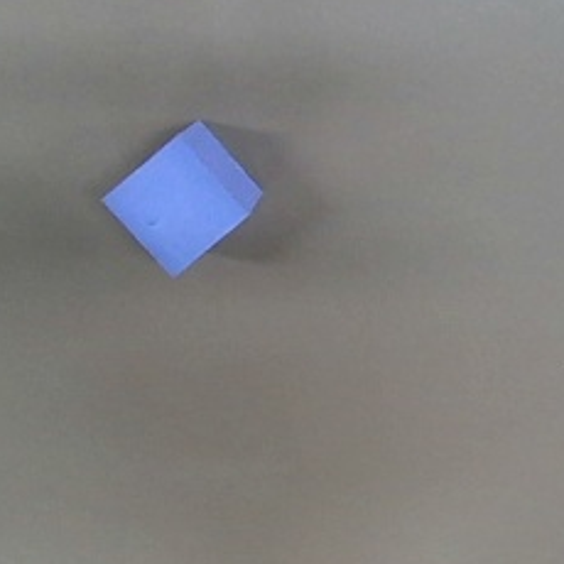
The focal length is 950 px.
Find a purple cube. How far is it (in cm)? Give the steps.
Pixel: (187, 197)
Endpoints: (138, 239), (233, 158)
Span in the image = √((233 − 138)² + (239 − 158)²) = 125 px
Actual span ≈ 7.4 cm
Distance from the camera = focal length × actual span / span in the image = 950 × 7.4 / 125 = 56.2 cm
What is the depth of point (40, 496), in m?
0.657
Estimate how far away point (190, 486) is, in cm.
65.6
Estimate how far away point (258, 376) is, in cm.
63.3
